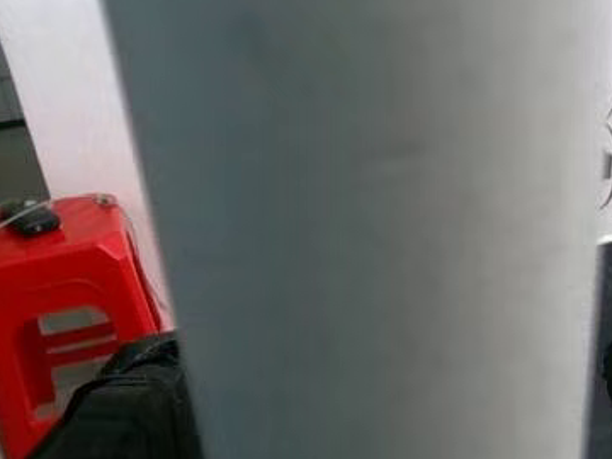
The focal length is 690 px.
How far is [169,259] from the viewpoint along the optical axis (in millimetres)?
58

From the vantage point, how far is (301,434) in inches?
2.33

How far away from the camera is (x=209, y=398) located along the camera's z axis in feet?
0.20

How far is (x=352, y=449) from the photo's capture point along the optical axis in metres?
0.06

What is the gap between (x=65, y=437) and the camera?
7.4 cm

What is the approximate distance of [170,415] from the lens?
0.08m

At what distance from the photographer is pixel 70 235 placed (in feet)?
3.59

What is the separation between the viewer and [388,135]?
49mm
